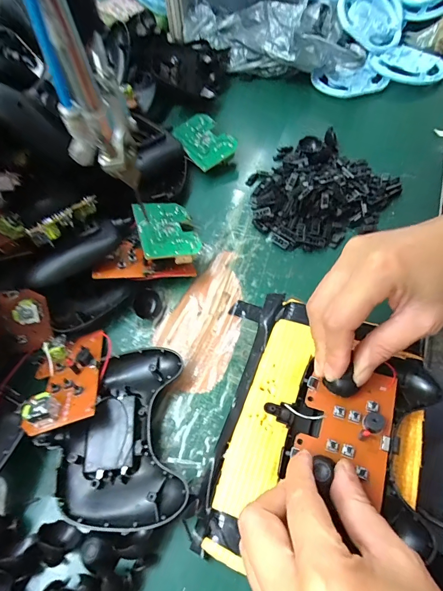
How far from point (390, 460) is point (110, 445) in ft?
0.619

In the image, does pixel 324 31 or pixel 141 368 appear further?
pixel 324 31

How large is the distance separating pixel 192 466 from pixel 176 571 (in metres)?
0.062

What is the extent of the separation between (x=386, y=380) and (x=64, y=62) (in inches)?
10.21

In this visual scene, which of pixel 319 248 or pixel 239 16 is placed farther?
pixel 239 16

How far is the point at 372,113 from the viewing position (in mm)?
466

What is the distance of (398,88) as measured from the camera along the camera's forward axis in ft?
1.588

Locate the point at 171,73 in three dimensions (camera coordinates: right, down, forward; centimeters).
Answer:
(-7.0, -31.3, 50.0)

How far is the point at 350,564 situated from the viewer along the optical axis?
14.2 centimetres

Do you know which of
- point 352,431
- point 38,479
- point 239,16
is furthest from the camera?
point 239,16

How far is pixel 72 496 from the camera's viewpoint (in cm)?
24.6

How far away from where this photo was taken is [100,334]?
31.4cm

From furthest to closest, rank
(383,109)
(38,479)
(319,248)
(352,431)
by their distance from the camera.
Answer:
1. (383,109)
2. (319,248)
3. (38,479)
4. (352,431)

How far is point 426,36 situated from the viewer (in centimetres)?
51.9

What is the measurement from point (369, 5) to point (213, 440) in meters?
0.620

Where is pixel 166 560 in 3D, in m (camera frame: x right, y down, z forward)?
(-0.036, 0.175, 0.234)

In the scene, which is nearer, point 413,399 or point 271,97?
point 413,399

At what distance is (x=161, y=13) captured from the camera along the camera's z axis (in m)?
0.591

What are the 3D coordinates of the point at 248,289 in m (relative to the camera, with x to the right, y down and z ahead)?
(0.026, -0.006, 0.336)

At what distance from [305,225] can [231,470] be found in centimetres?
23.8

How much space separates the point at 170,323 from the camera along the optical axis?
1.066 ft

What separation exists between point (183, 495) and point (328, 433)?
0.104 metres

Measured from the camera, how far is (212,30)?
21.47 inches
